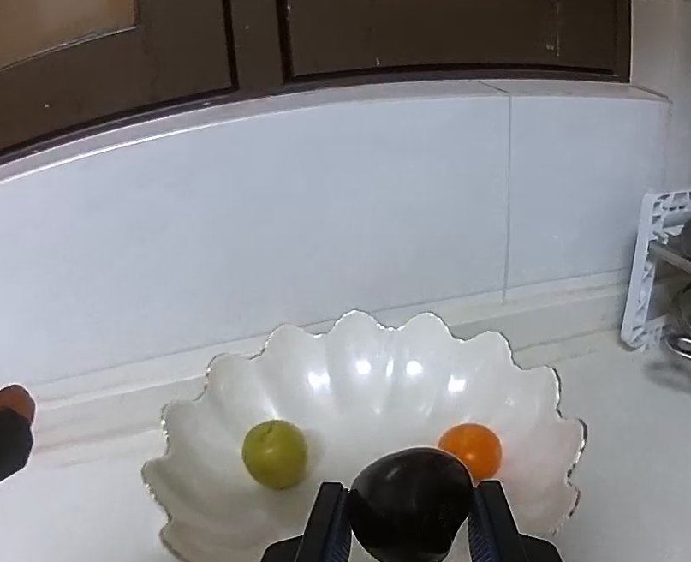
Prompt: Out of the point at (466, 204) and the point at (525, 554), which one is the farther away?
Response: the point at (466, 204)

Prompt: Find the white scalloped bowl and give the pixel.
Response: (402, 357)

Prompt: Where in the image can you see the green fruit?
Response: (274, 443)

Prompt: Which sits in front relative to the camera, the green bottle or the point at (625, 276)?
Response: The camera can't see the green bottle from here.

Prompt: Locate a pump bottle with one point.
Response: No pump bottle in view, so I can't say.

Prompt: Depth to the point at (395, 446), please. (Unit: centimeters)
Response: 39.0 cm

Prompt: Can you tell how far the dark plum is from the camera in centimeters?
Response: 10.2 cm

